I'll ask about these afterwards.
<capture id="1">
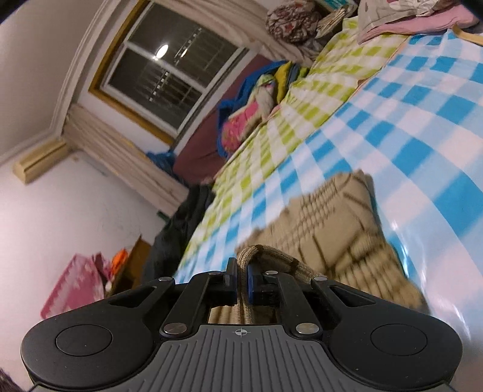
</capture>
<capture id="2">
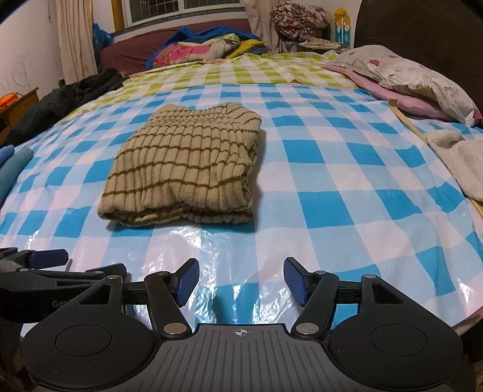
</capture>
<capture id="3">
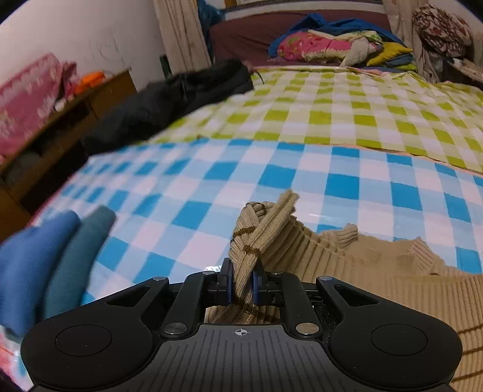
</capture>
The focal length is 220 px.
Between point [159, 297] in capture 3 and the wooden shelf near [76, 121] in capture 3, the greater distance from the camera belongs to the wooden shelf near [76, 121] in capture 3.
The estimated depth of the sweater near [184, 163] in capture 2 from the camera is 23 centimeters.
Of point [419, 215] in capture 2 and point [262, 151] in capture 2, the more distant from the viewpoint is point [262, 151] in capture 2.
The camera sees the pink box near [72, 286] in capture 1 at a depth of 134 centimeters.
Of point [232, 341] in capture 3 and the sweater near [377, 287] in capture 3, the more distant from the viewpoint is the sweater near [377, 287] in capture 3.
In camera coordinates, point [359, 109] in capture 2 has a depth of 48 centimeters.
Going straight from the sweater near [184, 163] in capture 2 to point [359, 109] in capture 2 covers 48 centimeters.
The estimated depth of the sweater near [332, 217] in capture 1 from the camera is 29 centimeters.
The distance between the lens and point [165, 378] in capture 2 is 4 centimeters.
